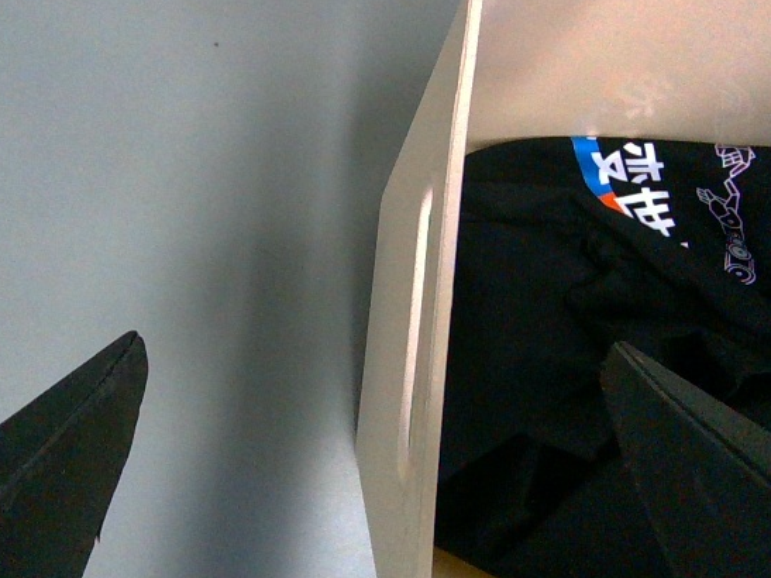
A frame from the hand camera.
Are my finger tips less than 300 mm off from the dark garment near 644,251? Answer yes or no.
Yes
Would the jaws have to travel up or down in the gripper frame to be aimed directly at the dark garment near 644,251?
Down
